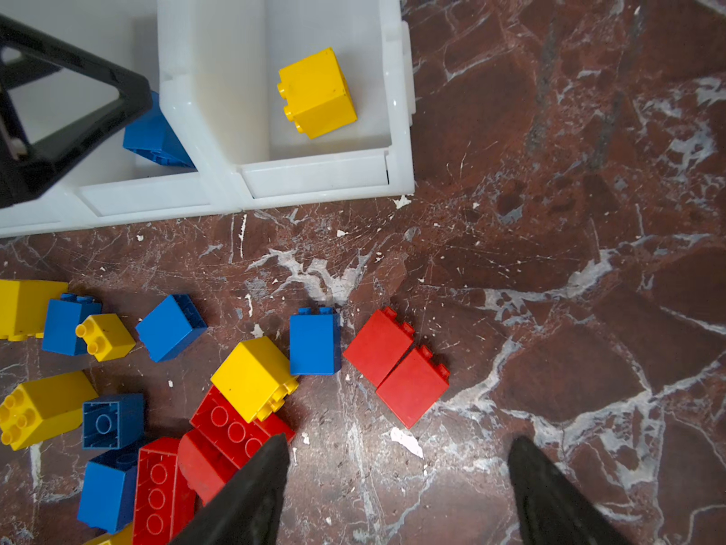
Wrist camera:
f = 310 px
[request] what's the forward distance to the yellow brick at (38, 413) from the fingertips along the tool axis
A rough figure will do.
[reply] About 9cm.
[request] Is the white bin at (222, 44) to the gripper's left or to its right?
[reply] Left.
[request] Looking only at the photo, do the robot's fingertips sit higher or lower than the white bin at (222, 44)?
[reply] Lower.
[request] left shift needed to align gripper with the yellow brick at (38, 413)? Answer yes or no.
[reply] Yes.
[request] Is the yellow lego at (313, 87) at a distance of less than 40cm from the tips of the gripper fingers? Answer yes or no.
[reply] Yes.
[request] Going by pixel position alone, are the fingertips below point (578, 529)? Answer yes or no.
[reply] No.
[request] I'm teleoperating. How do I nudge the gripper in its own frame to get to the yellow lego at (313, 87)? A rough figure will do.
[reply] Left 6cm, up 10cm and forward 16cm.
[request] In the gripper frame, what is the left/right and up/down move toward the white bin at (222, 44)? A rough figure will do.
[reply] Left 11cm and up 12cm.
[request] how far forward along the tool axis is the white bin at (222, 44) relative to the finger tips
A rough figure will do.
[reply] About 16cm.
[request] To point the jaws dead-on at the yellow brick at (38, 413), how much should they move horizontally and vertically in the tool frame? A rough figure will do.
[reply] Left 25cm and down 9cm.
